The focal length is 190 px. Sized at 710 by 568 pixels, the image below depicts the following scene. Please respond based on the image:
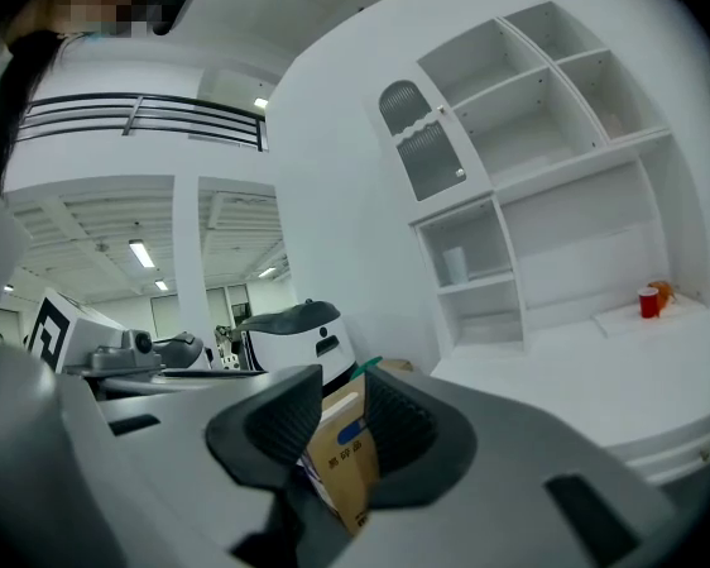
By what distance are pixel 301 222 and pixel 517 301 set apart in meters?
1.551

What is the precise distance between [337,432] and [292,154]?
6.734 feet

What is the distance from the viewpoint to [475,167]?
0.469 metres

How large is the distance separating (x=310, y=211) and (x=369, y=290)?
2.687 ft

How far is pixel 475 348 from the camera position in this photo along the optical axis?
62.7cm

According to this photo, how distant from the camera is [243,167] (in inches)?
61.65

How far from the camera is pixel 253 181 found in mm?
1642

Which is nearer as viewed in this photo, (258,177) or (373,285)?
(373,285)

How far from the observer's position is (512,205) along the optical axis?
0.597 meters

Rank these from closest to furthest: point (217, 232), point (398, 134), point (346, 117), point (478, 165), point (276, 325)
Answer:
point (478, 165)
point (398, 134)
point (276, 325)
point (346, 117)
point (217, 232)

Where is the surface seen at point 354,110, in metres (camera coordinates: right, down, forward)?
(0.016, -1.141, 0.993)

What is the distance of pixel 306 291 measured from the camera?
1628mm

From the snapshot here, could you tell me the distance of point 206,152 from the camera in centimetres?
128.1

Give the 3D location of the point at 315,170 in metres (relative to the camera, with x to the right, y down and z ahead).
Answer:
(-0.303, -0.893, 1.336)

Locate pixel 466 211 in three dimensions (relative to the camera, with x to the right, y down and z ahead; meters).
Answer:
(0.374, -0.234, 0.567)

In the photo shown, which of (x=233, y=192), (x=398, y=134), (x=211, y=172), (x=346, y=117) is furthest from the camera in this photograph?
(x=233, y=192)

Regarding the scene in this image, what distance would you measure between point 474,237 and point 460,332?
0.404 metres

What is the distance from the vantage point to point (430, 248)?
676mm

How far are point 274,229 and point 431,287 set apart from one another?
11.164ft

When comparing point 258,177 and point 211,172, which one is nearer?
point 211,172

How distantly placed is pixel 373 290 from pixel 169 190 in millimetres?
2145

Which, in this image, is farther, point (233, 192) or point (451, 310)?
point (233, 192)

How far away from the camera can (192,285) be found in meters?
1.162
